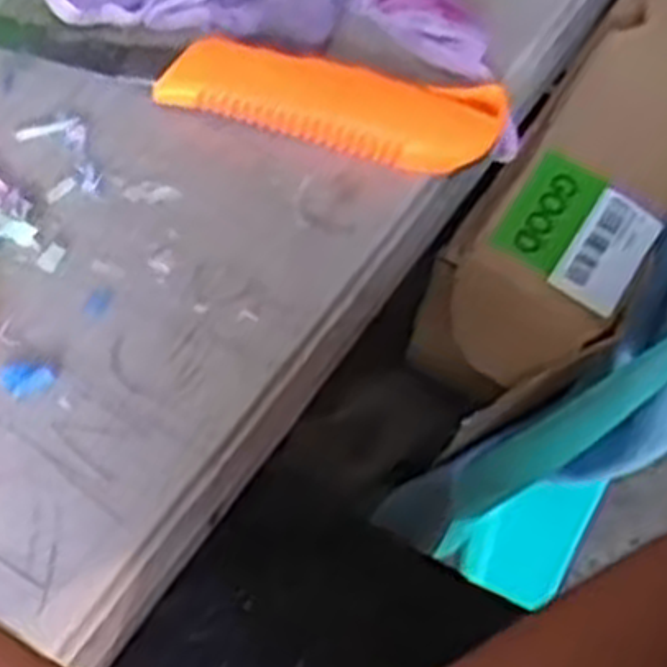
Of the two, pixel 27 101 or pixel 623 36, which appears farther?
pixel 623 36

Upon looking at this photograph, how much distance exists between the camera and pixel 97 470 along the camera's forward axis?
1.330 feet

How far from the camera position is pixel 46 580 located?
1.261ft

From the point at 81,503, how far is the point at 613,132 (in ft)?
1.198

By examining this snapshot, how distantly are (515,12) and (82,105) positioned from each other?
22.2 cm

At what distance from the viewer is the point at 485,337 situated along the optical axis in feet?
1.969

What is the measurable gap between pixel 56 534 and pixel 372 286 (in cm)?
15.0

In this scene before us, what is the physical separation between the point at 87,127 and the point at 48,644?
197 mm

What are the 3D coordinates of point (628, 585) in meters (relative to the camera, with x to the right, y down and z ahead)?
(0.081, 0.071, 0.378)

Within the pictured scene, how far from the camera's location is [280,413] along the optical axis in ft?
1.450

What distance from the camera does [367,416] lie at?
737mm

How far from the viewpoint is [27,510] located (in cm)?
39.3

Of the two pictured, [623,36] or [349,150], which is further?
[623,36]

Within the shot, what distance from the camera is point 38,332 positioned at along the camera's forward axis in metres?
0.428

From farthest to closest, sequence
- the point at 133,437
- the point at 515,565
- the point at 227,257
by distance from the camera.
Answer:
the point at 515,565 > the point at 227,257 > the point at 133,437

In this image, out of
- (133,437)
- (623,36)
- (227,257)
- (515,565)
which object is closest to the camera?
(133,437)

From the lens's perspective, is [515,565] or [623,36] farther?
[515,565]

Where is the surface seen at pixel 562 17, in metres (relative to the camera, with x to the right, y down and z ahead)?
(0.101, -0.142, 0.602)

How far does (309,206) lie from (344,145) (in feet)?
0.100

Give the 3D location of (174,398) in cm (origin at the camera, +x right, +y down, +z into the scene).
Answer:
(-5.2, 2.2, 42.6)

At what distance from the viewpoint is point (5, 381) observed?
0.415 meters

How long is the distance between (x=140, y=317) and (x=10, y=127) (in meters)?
0.098

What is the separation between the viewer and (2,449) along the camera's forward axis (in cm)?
40.2
